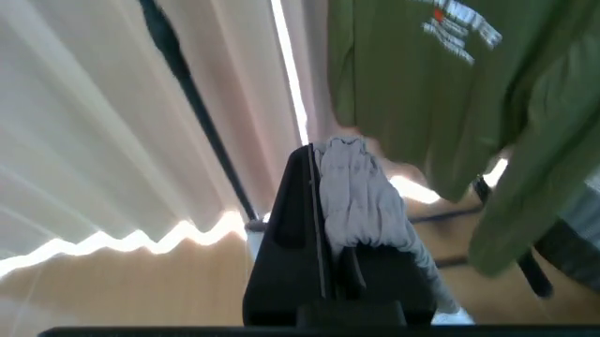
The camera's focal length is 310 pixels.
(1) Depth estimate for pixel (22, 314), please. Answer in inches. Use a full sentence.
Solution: In this image, the depth of pixel (22, 314) is roughly 43.2 in.
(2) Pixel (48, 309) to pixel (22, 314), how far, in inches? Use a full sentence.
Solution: Between pixel (48, 309) and pixel (22, 314), the distance is 3.7 in.
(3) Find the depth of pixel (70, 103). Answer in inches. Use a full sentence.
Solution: Along the camera's viewing axis, pixel (70, 103) is 26.8 in out.
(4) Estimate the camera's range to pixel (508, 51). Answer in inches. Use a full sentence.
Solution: The estimated depth of pixel (508, 51) from the camera is 14.7 in.
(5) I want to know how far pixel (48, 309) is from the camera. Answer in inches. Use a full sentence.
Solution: Looking through the camera, pixel (48, 309) is about 42.9 in away.
